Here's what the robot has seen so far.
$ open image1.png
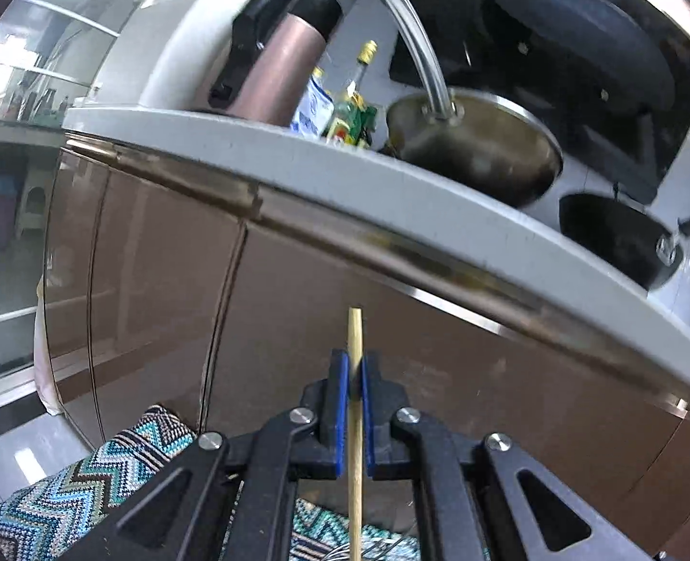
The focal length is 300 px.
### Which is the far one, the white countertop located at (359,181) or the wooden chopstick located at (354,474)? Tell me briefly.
The white countertop lies farther out.

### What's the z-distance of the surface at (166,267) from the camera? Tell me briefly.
It's 26.4 cm away.

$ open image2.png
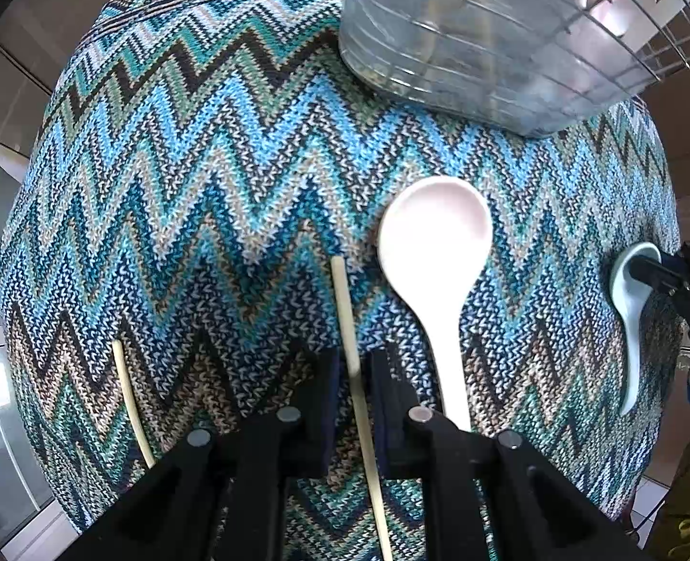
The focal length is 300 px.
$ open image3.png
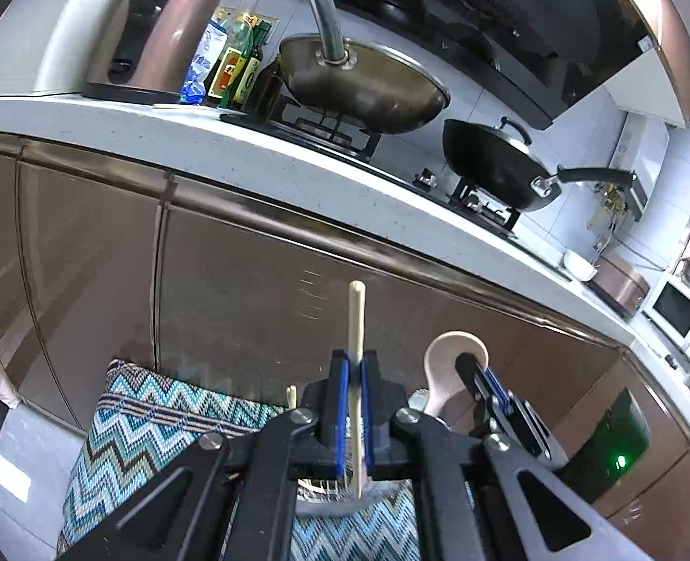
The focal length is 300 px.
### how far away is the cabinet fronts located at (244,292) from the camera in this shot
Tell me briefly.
I'd estimate 30.7 cm.

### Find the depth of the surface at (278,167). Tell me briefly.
It's about 23.7 cm away.

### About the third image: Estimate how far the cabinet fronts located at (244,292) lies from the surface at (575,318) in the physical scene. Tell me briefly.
Just about 54.3 cm.

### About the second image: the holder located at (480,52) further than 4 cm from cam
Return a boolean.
true

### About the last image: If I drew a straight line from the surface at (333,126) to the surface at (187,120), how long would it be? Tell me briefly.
Around 37.6 cm.

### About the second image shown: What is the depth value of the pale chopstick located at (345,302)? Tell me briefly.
About 12.5 cm.

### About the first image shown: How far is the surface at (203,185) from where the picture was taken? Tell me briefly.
I'd say 24.0 cm.

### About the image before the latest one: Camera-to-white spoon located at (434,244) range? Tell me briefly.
The depth is 11.4 cm.

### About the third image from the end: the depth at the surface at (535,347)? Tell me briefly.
18.9 cm or so.

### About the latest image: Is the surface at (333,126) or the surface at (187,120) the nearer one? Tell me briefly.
The surface at (187,120) is closer.

